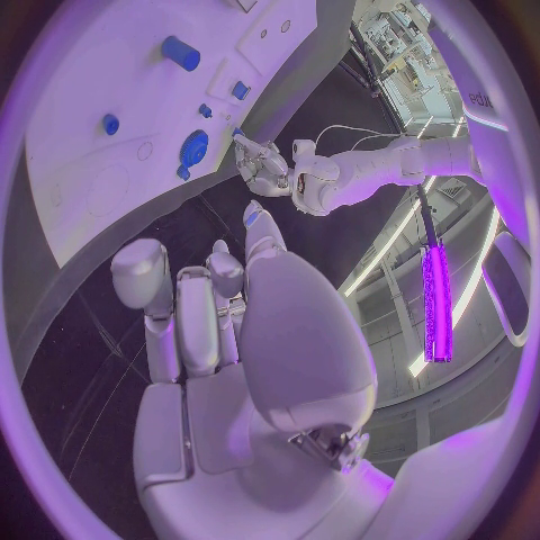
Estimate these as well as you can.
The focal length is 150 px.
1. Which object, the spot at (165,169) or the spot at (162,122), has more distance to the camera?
spot at (165,169)
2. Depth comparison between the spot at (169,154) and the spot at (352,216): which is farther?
spot at (352,216)
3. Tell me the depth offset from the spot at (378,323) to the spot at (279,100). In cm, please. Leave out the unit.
-192.7
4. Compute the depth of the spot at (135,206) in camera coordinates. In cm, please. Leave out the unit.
18.1
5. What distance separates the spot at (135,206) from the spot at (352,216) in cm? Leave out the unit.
132.2
